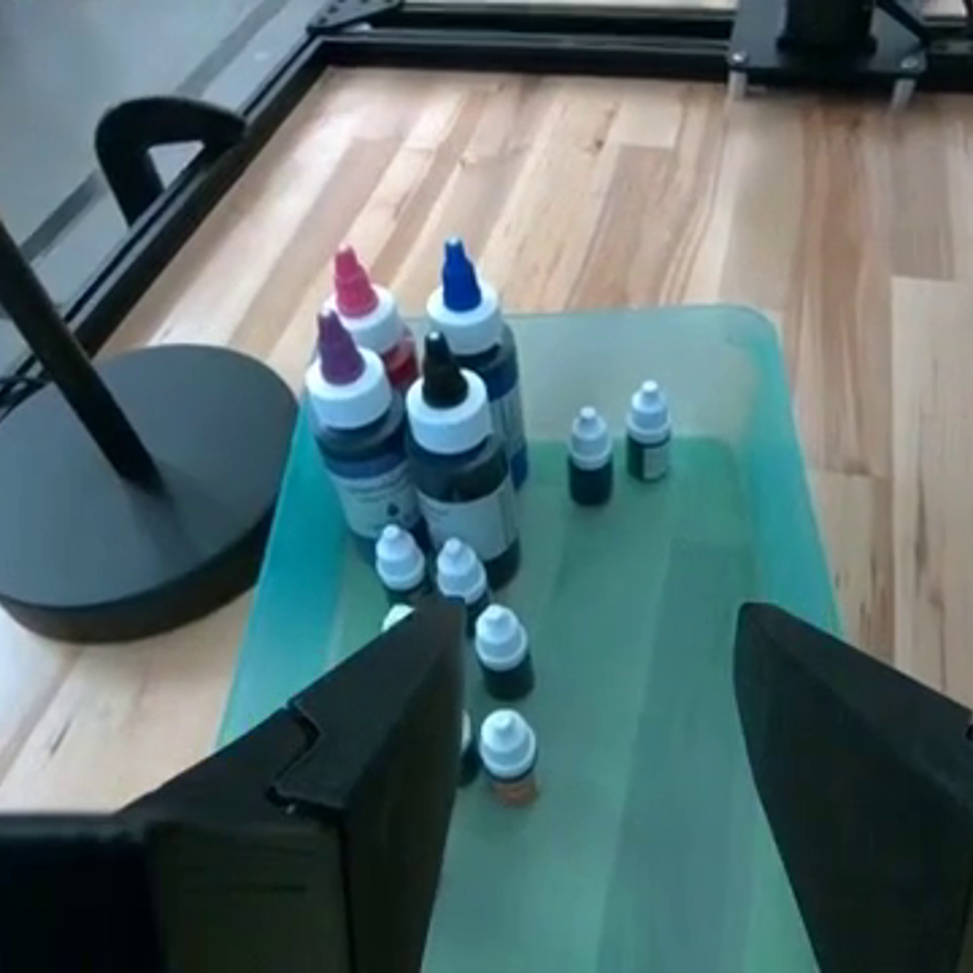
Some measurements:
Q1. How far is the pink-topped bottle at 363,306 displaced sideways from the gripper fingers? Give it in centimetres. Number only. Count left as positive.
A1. 7

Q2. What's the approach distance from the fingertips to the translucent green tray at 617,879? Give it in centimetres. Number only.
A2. 13

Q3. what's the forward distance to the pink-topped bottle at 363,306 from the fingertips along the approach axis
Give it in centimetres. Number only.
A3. 23

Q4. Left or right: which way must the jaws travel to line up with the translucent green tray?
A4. right

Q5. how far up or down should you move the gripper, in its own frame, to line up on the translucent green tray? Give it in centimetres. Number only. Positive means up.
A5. -16

